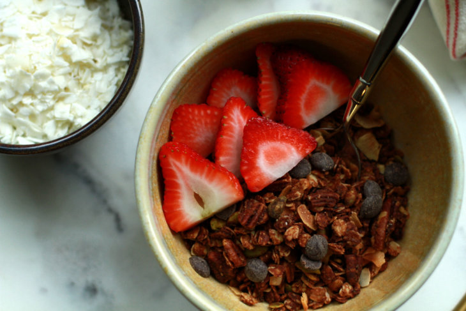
The camera is separated from the sliced strawberry at (194, 186) by 27.3 centimetres.
The distance separating the pecan piece at (219, 267) and the sliced strawberry at (194, 186) is roughly 3.5 centimetres.
Straight-line distance, the spot at pixel (386, 43) to the spot at pixel (390, 141): 6.7 centimetres.
The distance from the camera to the pecan piece at (219, 267) is 27.5 centimetres.
